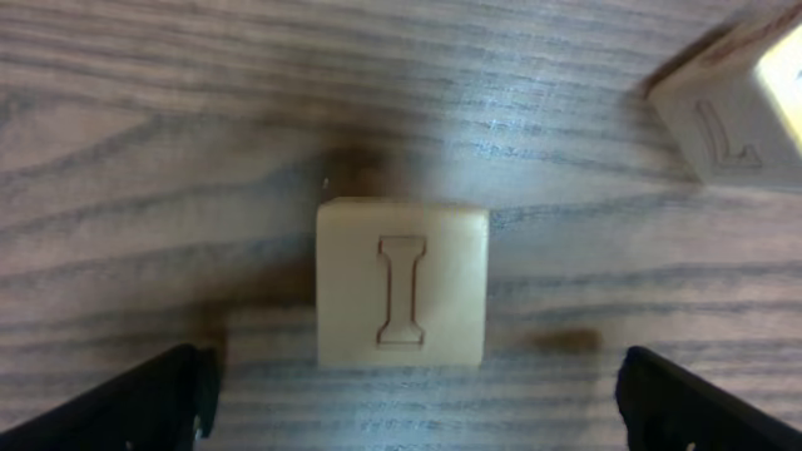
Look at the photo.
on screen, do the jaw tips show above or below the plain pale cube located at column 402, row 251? Below.
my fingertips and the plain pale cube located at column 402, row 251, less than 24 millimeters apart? No.
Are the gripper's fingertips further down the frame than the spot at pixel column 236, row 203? Yes.
